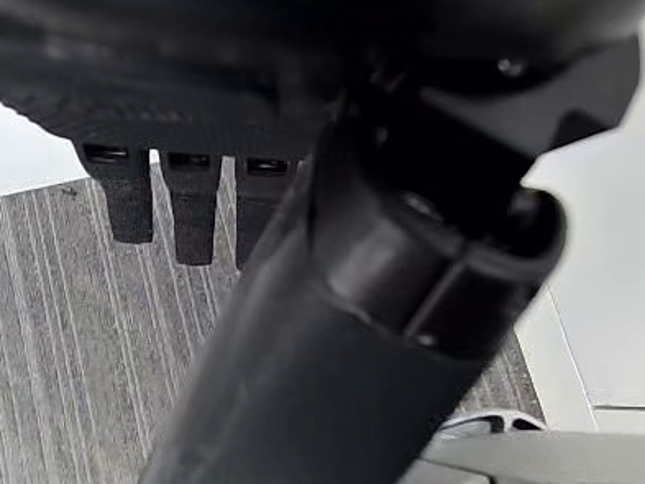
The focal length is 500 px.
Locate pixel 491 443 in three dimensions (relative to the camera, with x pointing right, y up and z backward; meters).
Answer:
(0.027, -0.033, -0.083)

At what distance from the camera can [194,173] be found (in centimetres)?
11.3

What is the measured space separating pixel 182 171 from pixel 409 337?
0.256 ft

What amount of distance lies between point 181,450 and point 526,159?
0.181ft

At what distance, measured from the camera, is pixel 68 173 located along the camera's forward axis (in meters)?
0.576

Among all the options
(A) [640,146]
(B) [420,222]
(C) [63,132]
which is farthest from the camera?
(A) [640,146]

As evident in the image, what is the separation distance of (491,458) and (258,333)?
4.5 cm

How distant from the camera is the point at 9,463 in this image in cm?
49.9

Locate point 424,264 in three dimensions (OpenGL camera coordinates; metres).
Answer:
(0.009, -0.002, -0.047)

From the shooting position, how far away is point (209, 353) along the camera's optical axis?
0.203 feet

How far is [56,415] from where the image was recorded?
515 millimetres

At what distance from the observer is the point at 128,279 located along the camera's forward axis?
1.818 feet

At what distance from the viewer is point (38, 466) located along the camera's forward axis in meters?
0.502

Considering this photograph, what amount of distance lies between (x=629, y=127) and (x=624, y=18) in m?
0.472

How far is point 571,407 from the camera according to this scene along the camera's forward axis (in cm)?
61.7

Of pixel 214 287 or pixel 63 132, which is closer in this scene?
pixel 63 132

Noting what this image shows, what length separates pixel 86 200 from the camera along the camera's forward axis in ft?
1.853

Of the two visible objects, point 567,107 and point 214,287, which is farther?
point 214,287

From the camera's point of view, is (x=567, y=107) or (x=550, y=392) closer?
(x=567, y=107)

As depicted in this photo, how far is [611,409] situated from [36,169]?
709mm

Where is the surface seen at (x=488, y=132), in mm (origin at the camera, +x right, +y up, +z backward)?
(17, 11, -55)

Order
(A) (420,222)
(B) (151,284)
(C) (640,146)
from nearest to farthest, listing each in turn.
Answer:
1. (A) (420,222)
2. (C) (640,146)
3. (B) (151,284)

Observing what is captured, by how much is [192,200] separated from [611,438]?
10.5 centimetres
